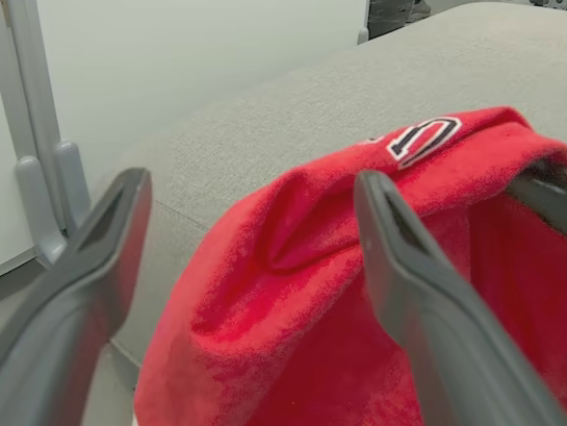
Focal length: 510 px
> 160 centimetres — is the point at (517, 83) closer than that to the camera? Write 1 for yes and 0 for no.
1
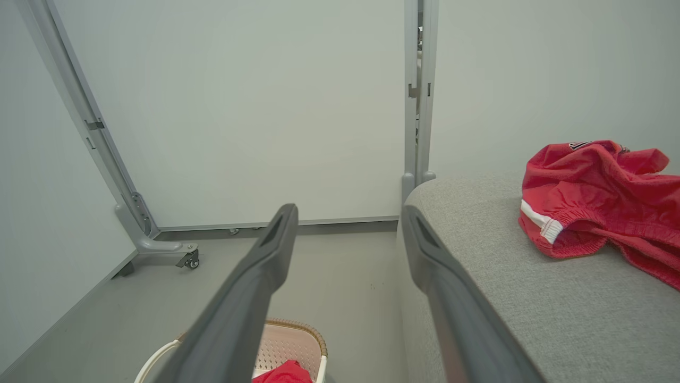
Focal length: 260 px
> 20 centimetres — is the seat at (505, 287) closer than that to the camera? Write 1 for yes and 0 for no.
0
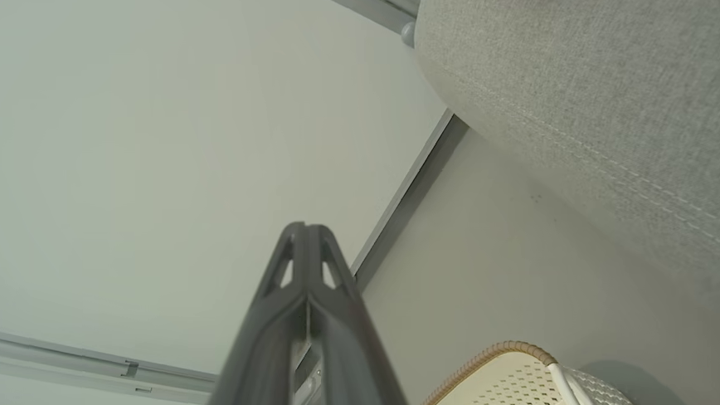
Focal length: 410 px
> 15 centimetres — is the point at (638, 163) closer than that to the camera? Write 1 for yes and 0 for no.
0
